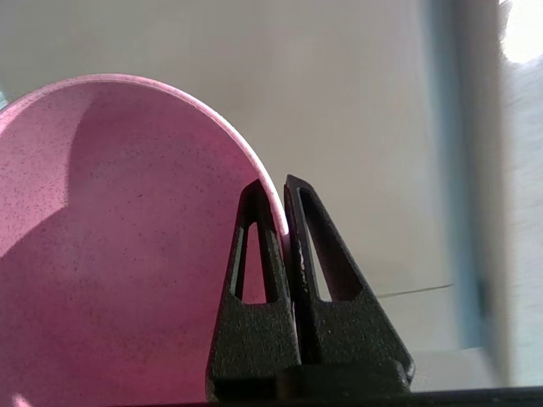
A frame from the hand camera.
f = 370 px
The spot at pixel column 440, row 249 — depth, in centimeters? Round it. Somewhere near 31cm.
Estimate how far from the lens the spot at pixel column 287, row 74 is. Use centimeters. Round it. Estimated at 25cm.
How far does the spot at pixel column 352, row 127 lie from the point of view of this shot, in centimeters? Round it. Estimated at 27cm.
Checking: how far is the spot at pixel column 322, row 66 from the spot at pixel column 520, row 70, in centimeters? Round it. Roughly 11cm in a straight line.
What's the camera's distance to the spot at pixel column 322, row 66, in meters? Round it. Maybe 0.25m.
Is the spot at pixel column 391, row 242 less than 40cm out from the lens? yes
